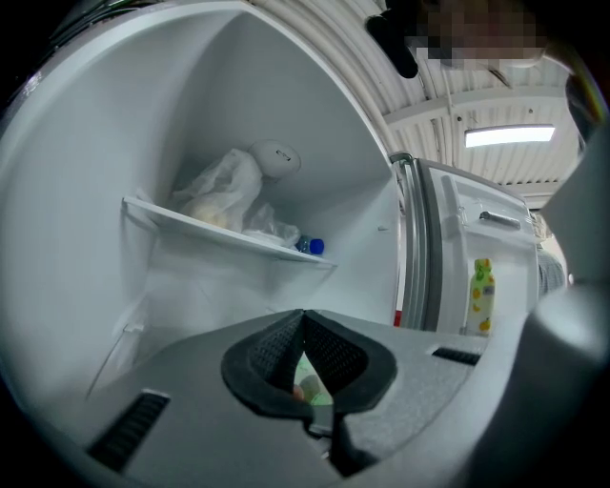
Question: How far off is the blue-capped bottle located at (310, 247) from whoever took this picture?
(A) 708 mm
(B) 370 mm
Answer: B

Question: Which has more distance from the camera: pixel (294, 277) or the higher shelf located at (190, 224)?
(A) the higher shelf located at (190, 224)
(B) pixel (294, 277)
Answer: B

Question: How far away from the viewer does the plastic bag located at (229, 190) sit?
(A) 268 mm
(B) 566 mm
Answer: A

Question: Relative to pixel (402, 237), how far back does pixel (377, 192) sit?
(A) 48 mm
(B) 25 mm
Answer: A

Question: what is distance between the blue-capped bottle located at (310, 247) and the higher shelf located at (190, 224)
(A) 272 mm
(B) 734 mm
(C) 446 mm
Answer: A

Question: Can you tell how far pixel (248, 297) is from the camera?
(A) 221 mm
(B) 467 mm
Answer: B

